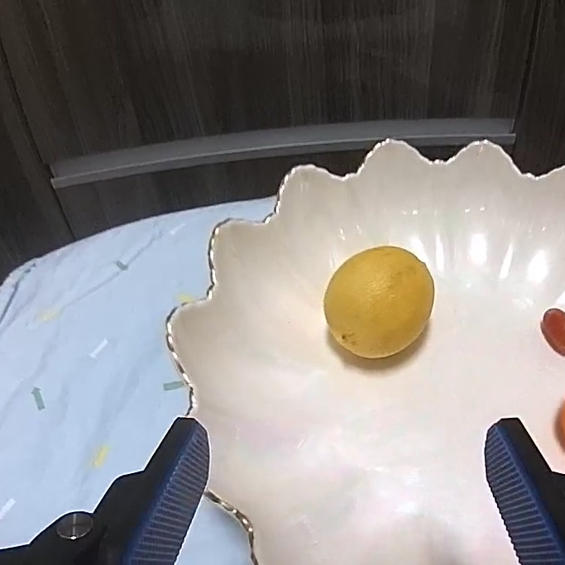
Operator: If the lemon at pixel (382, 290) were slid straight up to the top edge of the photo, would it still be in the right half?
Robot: yes
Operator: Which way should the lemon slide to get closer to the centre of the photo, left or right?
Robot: left
